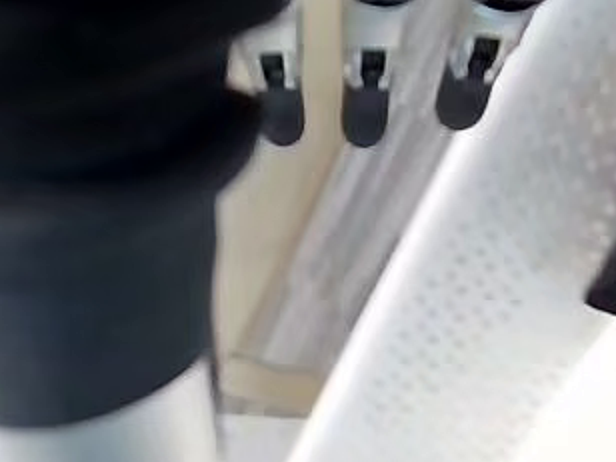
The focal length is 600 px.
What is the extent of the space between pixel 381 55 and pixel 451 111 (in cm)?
2.9

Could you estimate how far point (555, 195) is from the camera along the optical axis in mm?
265

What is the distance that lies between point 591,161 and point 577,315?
0.10 meters

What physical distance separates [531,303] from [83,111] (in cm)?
29.7

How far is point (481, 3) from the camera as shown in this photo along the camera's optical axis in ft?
0.40

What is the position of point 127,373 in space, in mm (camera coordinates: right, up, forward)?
(-18, -15, 64)

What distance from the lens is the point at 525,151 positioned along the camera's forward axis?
0.27m

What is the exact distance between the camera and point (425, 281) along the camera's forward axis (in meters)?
0.29

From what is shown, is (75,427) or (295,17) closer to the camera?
(75,427)

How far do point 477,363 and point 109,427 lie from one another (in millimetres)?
287

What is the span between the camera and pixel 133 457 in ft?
0.22

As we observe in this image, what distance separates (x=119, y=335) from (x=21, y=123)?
0.02m

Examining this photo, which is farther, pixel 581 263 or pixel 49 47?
pixel 581 263

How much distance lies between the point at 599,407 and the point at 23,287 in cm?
34.3

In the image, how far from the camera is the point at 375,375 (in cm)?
31.2

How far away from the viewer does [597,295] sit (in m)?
0.30

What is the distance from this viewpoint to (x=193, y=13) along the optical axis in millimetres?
52

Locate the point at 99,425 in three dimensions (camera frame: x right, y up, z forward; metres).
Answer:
(-0.022, -0.020, 0.065)

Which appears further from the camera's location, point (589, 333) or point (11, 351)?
point (589, 333)

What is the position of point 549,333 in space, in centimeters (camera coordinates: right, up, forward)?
(13.3, -5.6, 32.4)

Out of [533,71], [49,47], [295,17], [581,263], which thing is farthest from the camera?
[581,263]

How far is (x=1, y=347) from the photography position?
0.06 m

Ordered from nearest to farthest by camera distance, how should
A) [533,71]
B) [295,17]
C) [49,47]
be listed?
[49,47] → [295,17] → [533,71]
